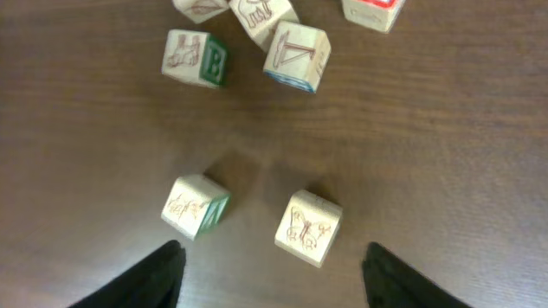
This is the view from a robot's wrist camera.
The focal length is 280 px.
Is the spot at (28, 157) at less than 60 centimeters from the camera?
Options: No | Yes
Yes
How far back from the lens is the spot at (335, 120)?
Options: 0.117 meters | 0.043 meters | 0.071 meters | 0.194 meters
0.194 meters
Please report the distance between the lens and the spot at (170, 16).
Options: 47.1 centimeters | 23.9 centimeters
23.9 centimeters
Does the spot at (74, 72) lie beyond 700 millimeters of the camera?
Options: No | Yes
No
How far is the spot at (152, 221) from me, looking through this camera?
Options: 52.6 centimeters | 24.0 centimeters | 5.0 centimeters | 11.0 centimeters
24.0 centimeters
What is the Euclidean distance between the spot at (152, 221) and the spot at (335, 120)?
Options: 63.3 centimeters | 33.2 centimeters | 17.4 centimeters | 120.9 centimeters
17.4 centimeters
